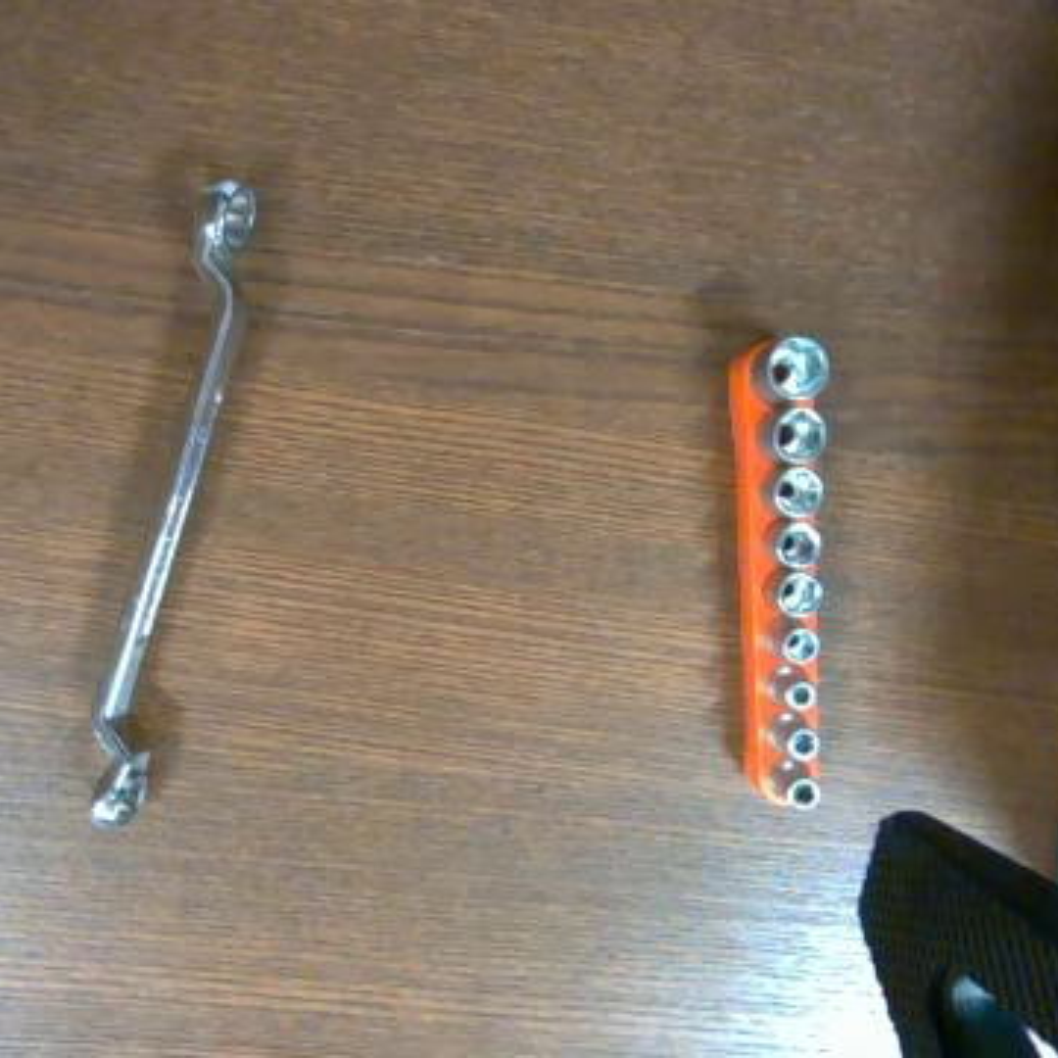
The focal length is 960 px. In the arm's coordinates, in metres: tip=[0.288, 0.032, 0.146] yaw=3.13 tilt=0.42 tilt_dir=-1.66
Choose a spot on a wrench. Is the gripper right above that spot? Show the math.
Wrench: at (227, 224)
Where the gripper would land: (396, 635)
Gap right in the image ~ -0.043 m
Gap up in the image ~ 0.104 m
Image right, in the arm's axes = (cos(yaw), sin(yaw)) = (cos(3.13), sin(3.13)) = (-1.000, 0.012)
Image up, in the arm's axes = (-sin(yaw), cos(yaw)) = (-0.012, -1.000)
Move = gap right * image right + gap up * image up = -0.043 * (-1.000, 0.012) + 0.104 * (-0.012, -1.000) = (0.042, -0.105) m
New position = tip + move = (0.288, 0.032) + (0.042, -0.105) = (0.330, -0.073) m
Length of the move = sqrt(0.042**2 + (-0.105)**2) = 0.113 m
Lined up (within 0.02 m)? 0.113 >= 0.02, so no
